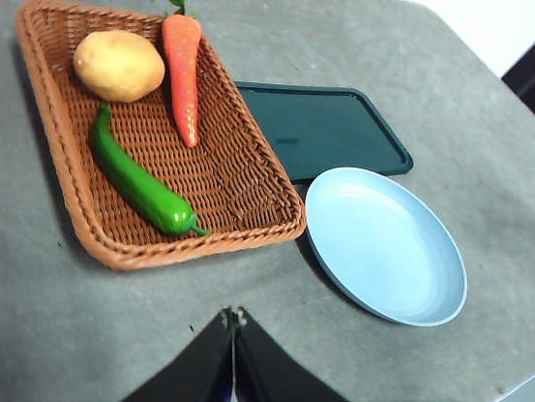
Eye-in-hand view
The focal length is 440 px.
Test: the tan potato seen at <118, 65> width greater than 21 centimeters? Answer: No
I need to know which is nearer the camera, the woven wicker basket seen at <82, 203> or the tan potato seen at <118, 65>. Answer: The woven wicker basket is nearer the lens.
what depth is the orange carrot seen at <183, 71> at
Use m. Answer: Maybe 0.44 meters.
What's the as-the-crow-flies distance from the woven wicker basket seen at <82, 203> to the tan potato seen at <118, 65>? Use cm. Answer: Around 16 centimeters, point to point.
